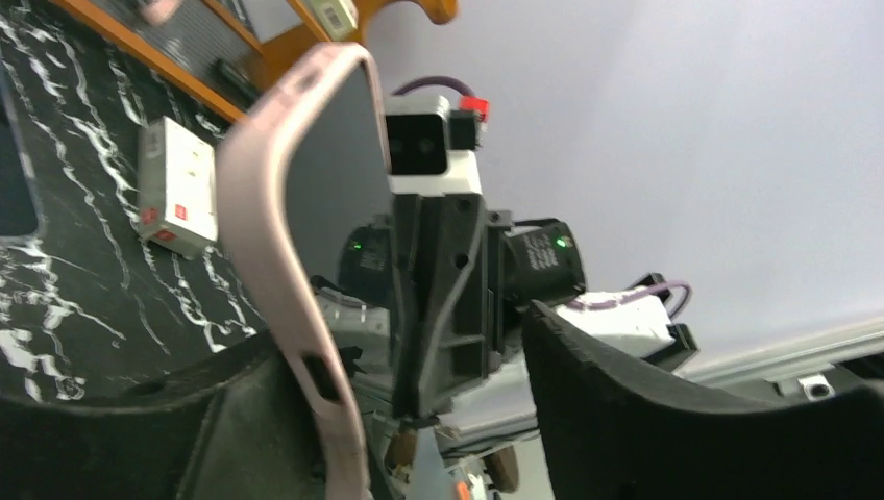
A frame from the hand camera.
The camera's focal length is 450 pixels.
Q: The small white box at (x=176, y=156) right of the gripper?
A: no
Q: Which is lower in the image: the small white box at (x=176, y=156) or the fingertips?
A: the fingertips
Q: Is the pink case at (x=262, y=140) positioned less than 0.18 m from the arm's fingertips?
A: yes
